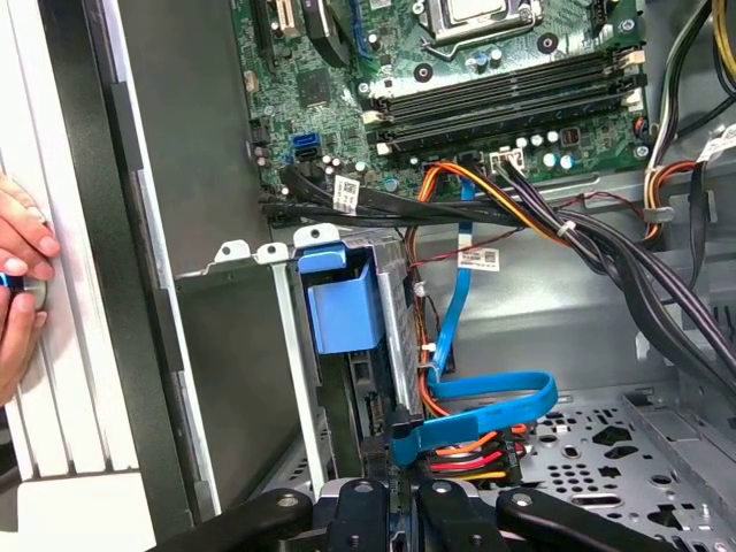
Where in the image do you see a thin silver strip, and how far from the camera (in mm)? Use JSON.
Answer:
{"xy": [395, 336], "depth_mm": 177}

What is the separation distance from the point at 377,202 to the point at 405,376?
0.313 feet

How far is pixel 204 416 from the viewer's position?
0.681 feet

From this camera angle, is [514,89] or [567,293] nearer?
[514,89]

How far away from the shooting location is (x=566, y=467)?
23.7cm

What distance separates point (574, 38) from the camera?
0.267 meters

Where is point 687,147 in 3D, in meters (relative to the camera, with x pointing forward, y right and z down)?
(0.267, 0.190, -0.080)

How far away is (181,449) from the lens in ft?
0.566

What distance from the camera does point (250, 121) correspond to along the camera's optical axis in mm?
304

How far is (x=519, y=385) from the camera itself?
0.194m

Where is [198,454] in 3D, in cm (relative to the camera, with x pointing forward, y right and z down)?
(17.6, -6.5, 6.7)

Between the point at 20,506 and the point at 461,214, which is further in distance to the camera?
the point at 20,506

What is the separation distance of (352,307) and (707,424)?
8.80 inches

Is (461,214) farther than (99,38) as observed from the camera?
Yes

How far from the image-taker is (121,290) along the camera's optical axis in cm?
16.7

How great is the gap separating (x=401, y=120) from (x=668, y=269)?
17.0 centimetres

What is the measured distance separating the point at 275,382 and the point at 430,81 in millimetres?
215

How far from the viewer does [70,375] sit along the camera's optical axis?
0.392 meters
